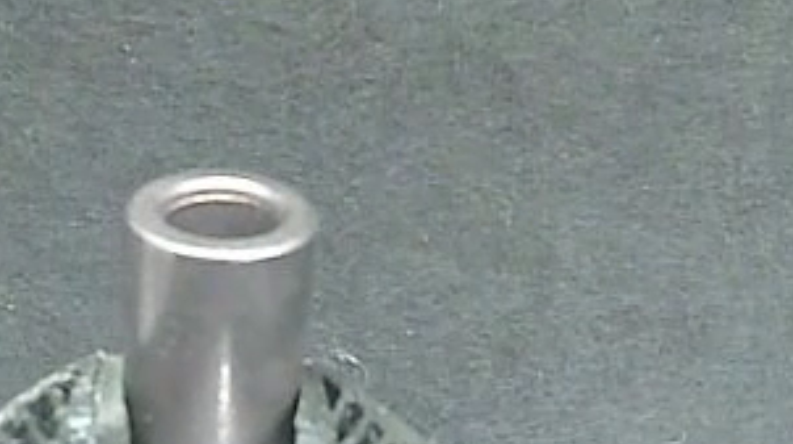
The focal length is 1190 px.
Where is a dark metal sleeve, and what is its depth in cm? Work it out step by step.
Pixel: (219, 348)
Edges: (124, 361), (300, 364)
Size in the image = √((300 - 124)² + (364 - 361)²) = 176 px
Physical size ≈ 1.8 cm
Distance from the camera = focal length × physical size / size in the image = 1190 × 1.8 / 176 = 12.2 cm
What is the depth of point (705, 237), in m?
0.23
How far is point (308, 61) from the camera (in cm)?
23.2
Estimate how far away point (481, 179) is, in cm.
23.2
